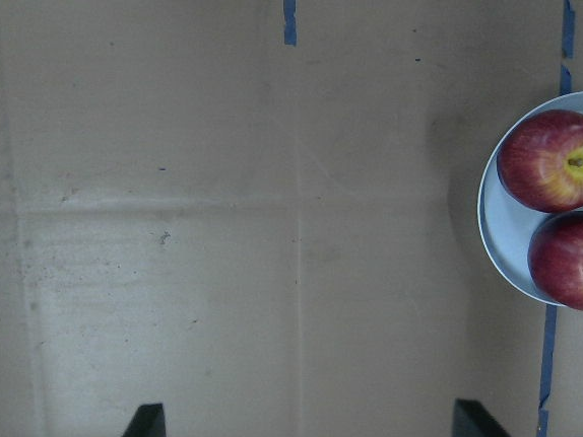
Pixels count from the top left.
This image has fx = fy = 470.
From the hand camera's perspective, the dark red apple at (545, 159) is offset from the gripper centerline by 10.0 cm up.
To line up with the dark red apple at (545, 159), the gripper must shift right.
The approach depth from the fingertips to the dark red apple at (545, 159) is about 19.3 cm.
